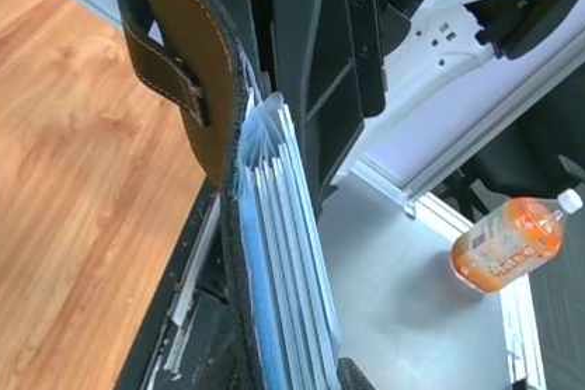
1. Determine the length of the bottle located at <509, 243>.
About 204 millimeters.
